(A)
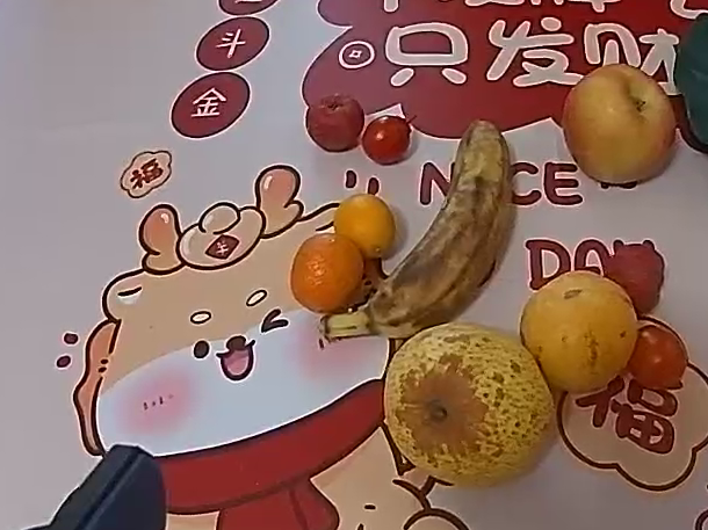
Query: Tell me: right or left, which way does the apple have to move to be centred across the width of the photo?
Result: Left.
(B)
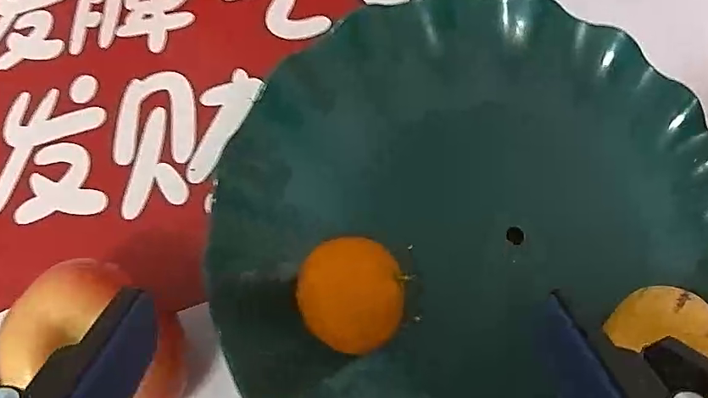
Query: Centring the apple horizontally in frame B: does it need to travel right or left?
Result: Right.
